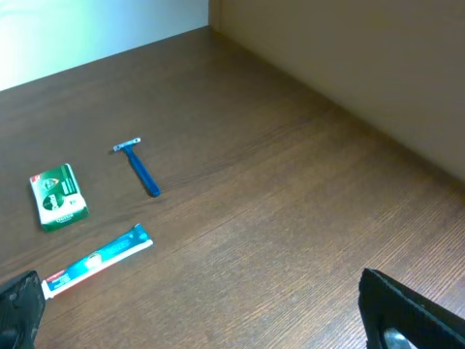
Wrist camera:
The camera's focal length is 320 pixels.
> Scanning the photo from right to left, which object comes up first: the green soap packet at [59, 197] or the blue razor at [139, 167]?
the blue razor
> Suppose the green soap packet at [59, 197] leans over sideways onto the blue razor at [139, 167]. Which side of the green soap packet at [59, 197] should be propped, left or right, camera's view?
right
